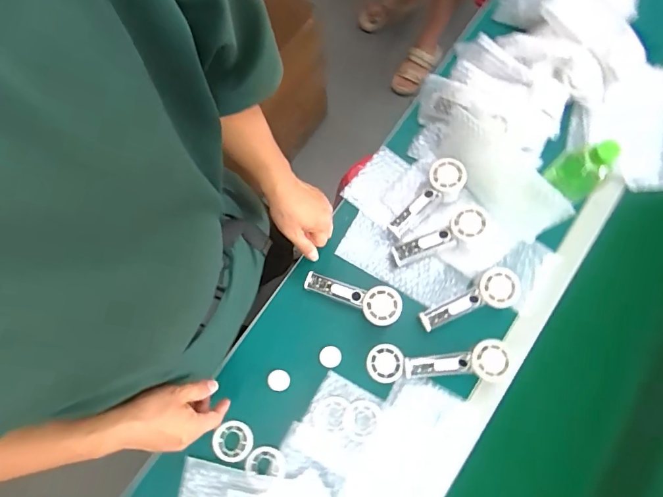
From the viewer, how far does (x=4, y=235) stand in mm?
207

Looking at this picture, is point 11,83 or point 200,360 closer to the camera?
point 11,83

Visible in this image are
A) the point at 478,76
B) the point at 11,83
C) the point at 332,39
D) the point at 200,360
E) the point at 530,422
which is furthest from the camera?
the point at 332,39

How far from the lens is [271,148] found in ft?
1.74

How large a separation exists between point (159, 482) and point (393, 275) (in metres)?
0.53

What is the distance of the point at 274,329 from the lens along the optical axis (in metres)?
0.67

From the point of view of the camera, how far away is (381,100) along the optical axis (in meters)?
1.61

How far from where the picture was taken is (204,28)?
0.33 metres

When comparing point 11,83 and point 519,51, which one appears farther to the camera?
point 519,51

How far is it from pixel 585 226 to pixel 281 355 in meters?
0.55

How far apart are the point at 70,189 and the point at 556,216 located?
1.999ft

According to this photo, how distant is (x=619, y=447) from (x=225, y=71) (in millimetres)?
905

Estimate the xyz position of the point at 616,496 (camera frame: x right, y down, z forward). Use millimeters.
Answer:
(507, 440, 742)

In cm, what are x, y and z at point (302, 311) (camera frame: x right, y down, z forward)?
(-4.7, 10.2, 67.9)

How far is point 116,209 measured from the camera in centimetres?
26.4

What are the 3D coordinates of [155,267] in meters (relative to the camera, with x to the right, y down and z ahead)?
(-0.134, 0.014, 0.319)

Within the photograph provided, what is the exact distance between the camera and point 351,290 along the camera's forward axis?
649 millimetres

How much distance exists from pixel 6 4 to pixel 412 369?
23.55 inches

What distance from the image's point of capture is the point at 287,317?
0.68m

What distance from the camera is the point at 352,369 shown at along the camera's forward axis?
25.88 inches

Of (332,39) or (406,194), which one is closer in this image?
(406,194)

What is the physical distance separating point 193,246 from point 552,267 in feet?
1.89

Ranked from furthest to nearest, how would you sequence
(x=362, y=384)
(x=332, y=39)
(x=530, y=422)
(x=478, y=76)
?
(x=332, y=39), (x=530, y=422), (x=478, y=76), (x=362, y=384)
